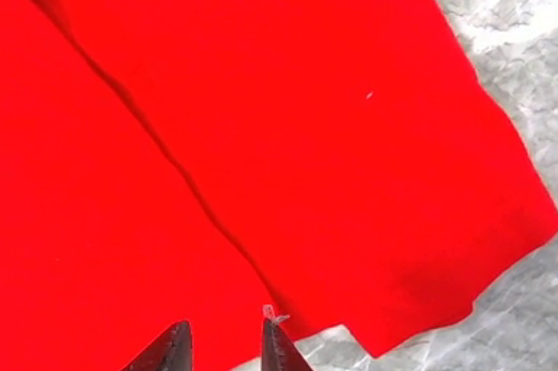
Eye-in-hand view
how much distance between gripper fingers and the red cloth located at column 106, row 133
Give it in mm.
114
